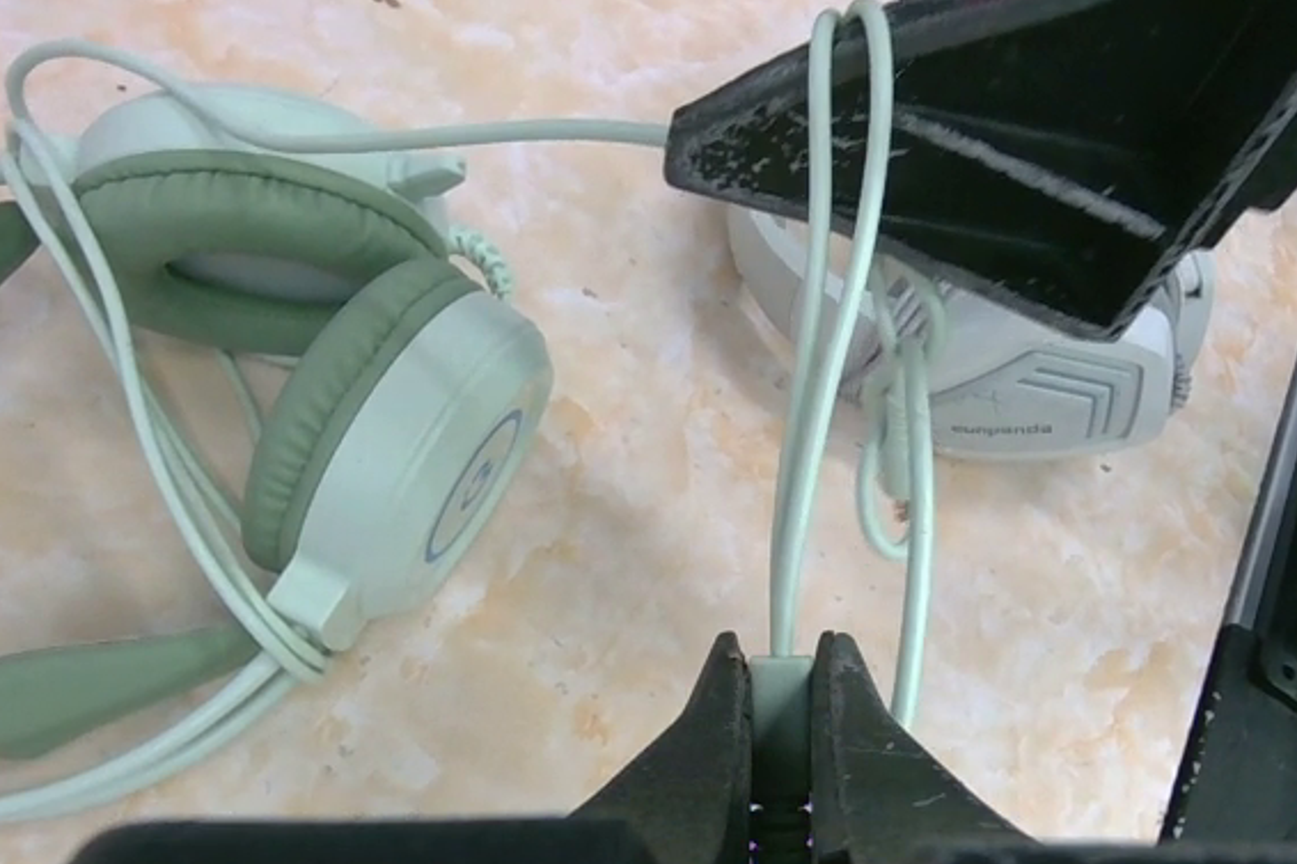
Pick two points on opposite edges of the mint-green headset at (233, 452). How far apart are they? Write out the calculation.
Physical size: about 17.2 cm
Endpoints: (233, 85), (233, 736)
Size in the image = 736 - 85 = 651 px
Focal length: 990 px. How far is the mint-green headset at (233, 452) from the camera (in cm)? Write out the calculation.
Distance from the camera = focal length * physical size / size in the image = 990 * 17.2 / 651 = 26.2 cm
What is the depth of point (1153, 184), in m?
0.154
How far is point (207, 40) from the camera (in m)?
0.373
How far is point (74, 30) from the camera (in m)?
0.355
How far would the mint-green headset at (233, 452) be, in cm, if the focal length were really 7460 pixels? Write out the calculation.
Distance from the camera = focal length * physical size / size in the image = 7460 * 17.2 / 651 = 197.1 cm
